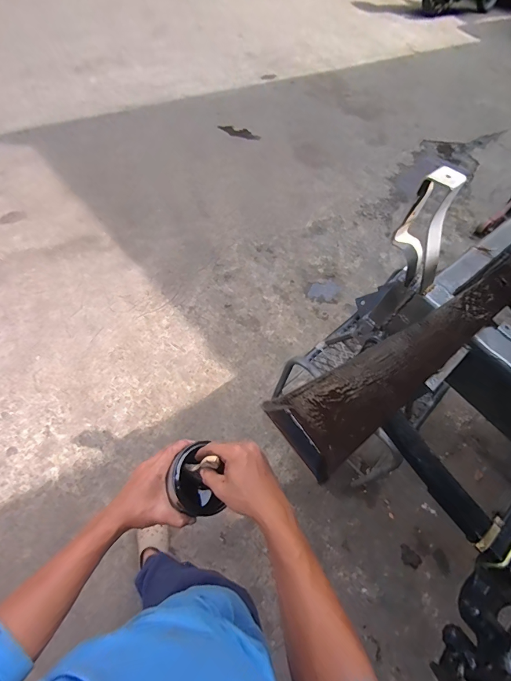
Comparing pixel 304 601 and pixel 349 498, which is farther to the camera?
pixel 349 498

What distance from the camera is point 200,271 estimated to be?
200.0 cm

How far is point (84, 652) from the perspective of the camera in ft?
1.085

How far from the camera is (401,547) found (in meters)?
1.261

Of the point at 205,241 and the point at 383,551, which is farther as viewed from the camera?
the point at 205,241

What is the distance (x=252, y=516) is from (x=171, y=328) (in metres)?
1.464

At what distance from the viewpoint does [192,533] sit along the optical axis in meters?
1.253

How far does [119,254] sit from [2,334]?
73.8 centimetres

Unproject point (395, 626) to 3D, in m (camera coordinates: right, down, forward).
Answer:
(0.475, 0.966, 1.143)

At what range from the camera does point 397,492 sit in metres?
1.361

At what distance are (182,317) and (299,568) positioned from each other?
1552 mm

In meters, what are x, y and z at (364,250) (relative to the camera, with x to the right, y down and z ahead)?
(0.723, -0.596, 2.238)

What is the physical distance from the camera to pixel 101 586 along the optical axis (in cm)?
116.5

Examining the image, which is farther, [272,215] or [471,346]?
[272,215]

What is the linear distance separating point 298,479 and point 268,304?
92.5 centimetres

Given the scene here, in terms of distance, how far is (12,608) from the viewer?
14.53 inches

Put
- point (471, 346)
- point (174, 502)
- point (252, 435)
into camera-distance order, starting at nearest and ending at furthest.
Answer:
point (174, 502) → point (471, 346) → point (252, 435)

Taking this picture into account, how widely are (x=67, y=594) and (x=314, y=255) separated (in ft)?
6.713

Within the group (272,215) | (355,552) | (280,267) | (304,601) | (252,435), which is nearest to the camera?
(304,601)

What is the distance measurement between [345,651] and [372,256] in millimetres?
2194

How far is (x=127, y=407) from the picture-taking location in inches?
59.24

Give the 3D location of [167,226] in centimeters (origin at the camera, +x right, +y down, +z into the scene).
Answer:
(-56.5, -73.7, 217.8)

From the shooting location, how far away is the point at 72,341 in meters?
1.680
